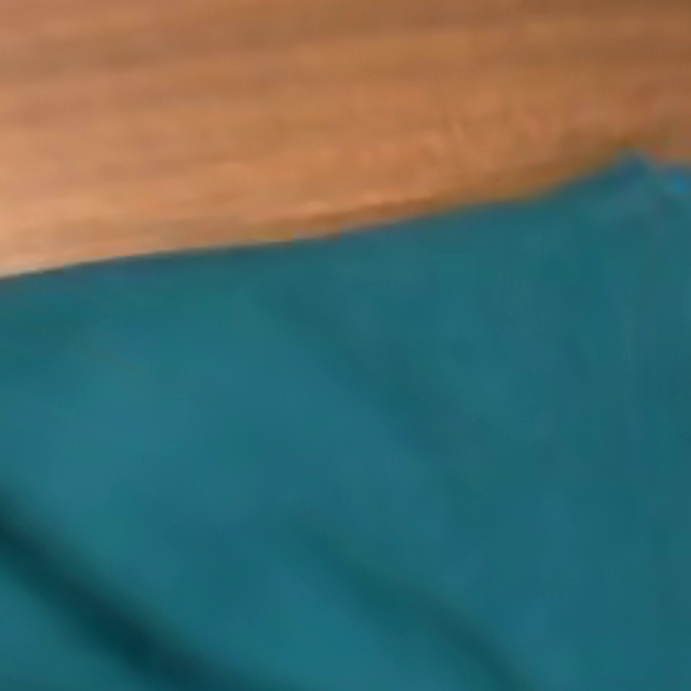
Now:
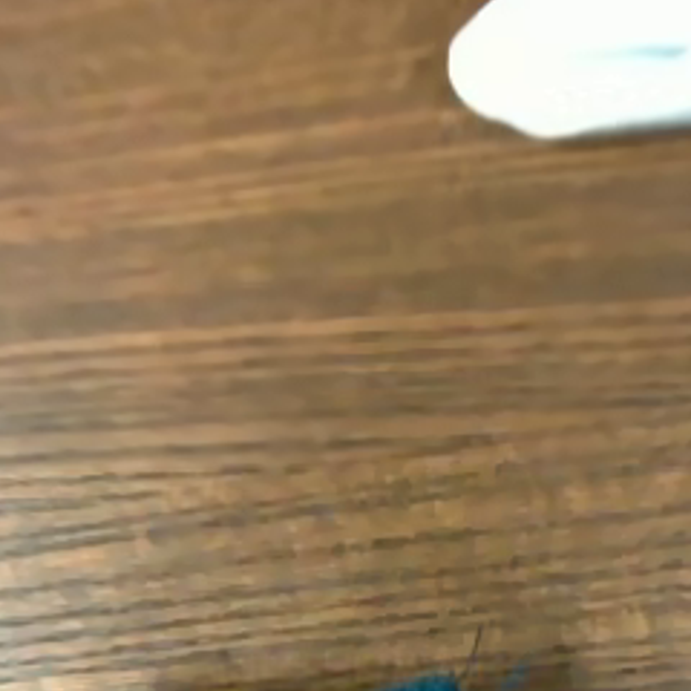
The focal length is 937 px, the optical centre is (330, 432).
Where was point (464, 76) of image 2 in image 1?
out of view
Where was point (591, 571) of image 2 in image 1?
[673, 136]
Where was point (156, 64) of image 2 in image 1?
out of view
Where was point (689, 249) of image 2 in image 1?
out of view
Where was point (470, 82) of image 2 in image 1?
out of view
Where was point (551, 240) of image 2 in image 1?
out of view
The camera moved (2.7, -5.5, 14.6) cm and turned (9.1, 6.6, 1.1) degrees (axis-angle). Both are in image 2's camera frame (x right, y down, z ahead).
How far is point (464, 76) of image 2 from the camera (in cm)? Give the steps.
Match in image 1: out of view, so can't triangulate
Estimated depth ≈ 12.1 cm
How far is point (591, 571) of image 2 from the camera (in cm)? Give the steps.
Match in image 1: (673, 136)
Lens distortion: small
Without the rotation = (673, 136) rotated by (-9.1, -6.6, -1.1) degrees = (541, 295)
Shift in y = 295 - 571 = -276 px
Pixels from centre = 295 - 432 = -137 px
Depth = (focal length * move down - pixels from centre * move ahead) / shift = (937 * (-5.5) - (-137) * 14.6) / (-276) = (-5153.5 - (-2000.2)) / (-276) = -3153.3 / (-276) = 11.4 cm
